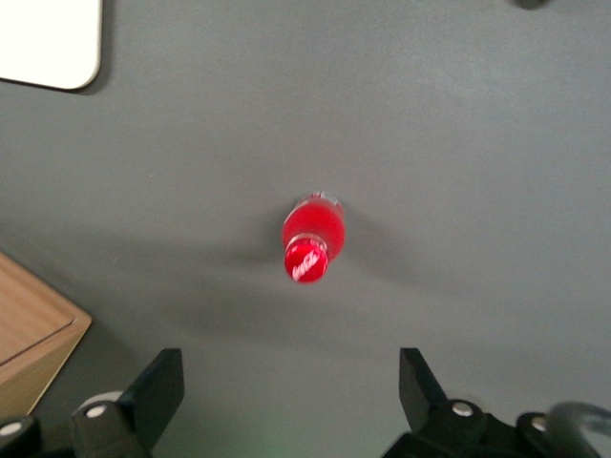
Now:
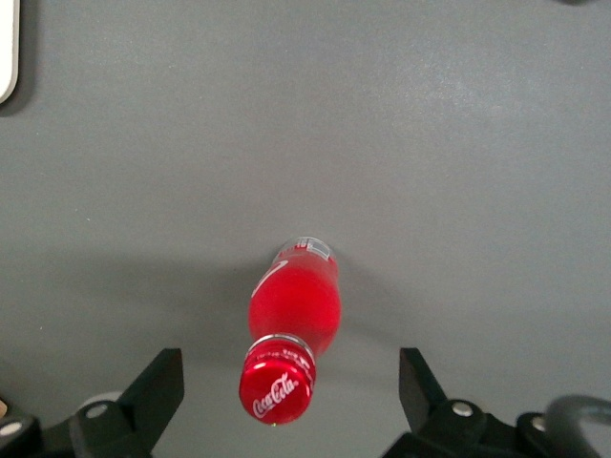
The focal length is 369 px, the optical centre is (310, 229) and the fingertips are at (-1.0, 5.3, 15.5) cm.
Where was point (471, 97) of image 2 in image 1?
[448, 82]
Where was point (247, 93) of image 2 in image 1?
[275, 77]
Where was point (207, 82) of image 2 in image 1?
[244, 68]
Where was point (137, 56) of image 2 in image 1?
[190, 48]
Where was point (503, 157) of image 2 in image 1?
[474, 131]
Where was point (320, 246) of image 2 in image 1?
[330, 196]
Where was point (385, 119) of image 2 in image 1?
[381, 99]
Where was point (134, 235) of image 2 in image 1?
[186, 188]
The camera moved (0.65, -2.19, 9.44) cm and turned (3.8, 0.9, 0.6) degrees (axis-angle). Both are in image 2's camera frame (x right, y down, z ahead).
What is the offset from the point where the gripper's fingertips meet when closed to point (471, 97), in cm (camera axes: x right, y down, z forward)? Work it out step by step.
Same point in image 1: (448, 82)
Lens distortion: small
Without the rotation = (448, 82) rotated by (-3.8, -0.9, -0.6) degrees = (437, 109)
Shift in x = 437 - 471 = -34 px
Pixels from centre = 437 - 310 = 127 px
Depth = (focal length * move right - pixels from centre * move ahead) / shift = (369 * 0.65 - 127 * 9.44) / (-34) = (239.85 - 1198.88) / (-34) = -959.03 / (-34) = 28.2 cm
Right of the camera = (x - centre x) * depth / focal length = (471 - 310) * 28.2 / 369 = 12.3 cm
Down from the camera = (y - centre y) * depth / focal length = (97 - 229) * 28.2 / 369 = -10.1 cm
From the fingertips = (right, down, depth) - fingertips = (12.3, -10.1, 28.2) - (-1.0, 5.3, 15.5) = (13.3, -15.4, 12.7) cm
Between the fingers? no
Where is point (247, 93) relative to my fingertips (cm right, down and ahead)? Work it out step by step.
Same point in image 1: (275, 77)
Lens distortion: small
Without the rotation = (275, 77) rotated by (-3.8, -0.9, -0.6) degrees = (269, 105)
Shift in x = 269 - 247 = 22 px
Pixels from centre = 269 - 310 = -41 px
Depth = (focal length * move right - pixels from centre * move ahead) / shift = (369 * 0.65 - (-41) * 9.44) / 22 = (239.85 - (-387.04)) / 22 = 626.89 / 22 = 28.5 cm
Right of the camera = (x - centre x) * depth / focal length = (247 - 310) * 28.5 / 369 = -4.9 cm
Down from the camera = (y - centre y) * depth / focal length = (93 - 229) * 28.5 / 369 = -10.5 cm
From the fingertips = (right, down, depth) - fingertips = (-4.9, -10.5, 28.5) - (-1.0, 5.3, 15.5) = (-3.9, -15.8, 13.0) cm
Between the fingers? no
